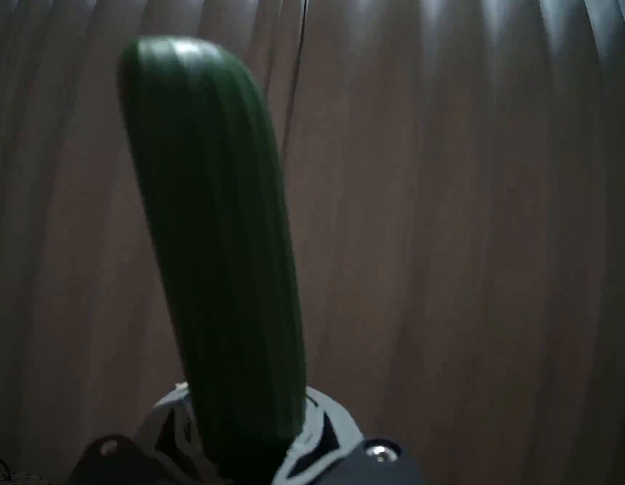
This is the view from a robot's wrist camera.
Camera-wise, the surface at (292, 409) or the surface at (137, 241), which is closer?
The surface at (292, 409), I think.
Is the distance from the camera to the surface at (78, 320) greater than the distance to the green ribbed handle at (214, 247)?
yes
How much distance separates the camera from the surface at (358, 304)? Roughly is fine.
I'd say 106 centimetres.
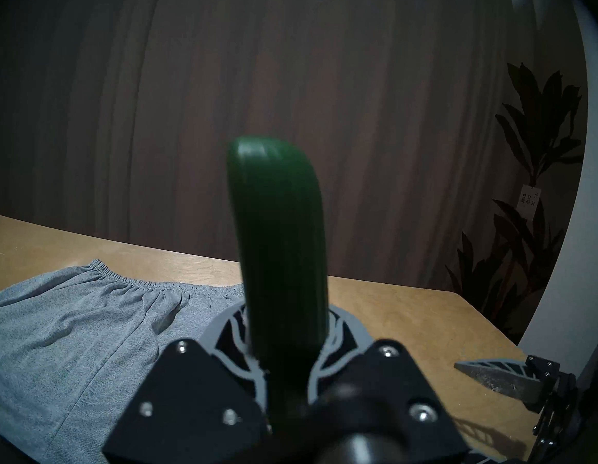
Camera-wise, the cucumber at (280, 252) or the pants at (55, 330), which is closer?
The cucumber, I think.
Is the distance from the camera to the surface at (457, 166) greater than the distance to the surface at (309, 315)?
yes
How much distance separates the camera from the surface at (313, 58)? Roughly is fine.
I'd say 94 centimetres.
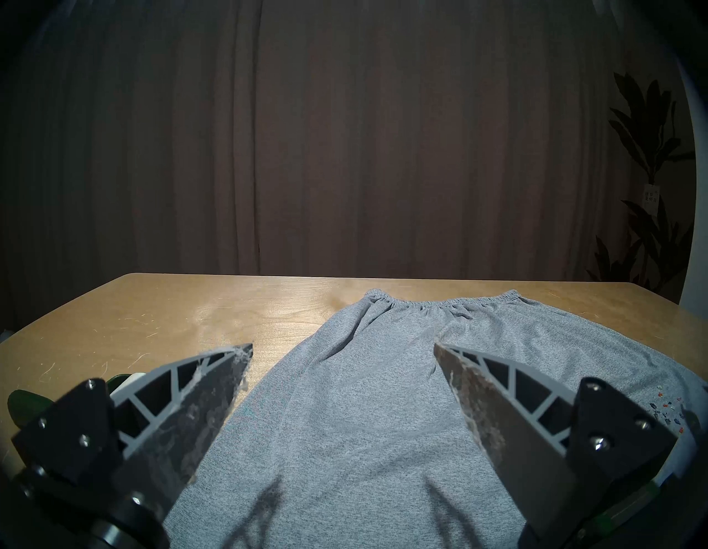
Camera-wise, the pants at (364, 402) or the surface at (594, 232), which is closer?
The pants at (364, 402), I think.
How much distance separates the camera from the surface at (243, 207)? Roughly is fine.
I'd say 107 centimetres.
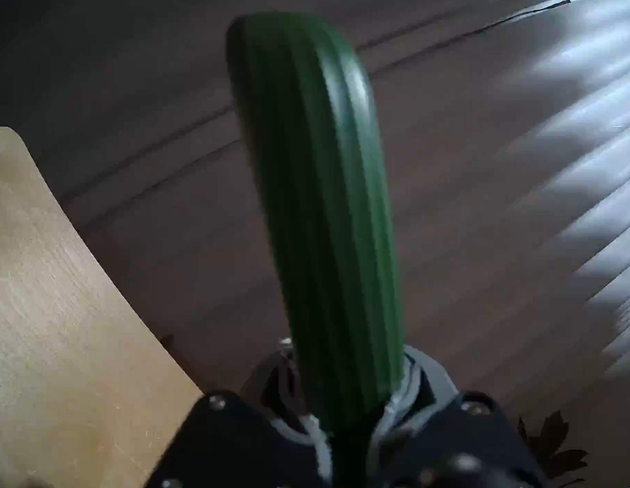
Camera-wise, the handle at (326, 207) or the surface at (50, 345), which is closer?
The handle at (326, 207), I think.
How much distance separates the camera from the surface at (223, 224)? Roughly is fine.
I'd say 98 centimetres.
